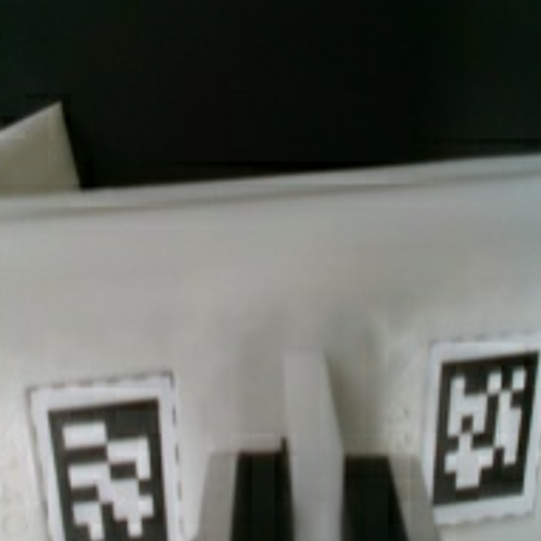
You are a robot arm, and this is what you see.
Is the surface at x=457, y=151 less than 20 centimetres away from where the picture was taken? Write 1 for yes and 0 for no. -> 1
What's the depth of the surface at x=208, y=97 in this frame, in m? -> 0.133 metres
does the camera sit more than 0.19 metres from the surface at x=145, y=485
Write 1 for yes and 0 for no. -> 0
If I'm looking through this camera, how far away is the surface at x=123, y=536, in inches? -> 4.8 inches
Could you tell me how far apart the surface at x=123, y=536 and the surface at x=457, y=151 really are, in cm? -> 11.7 centimetres
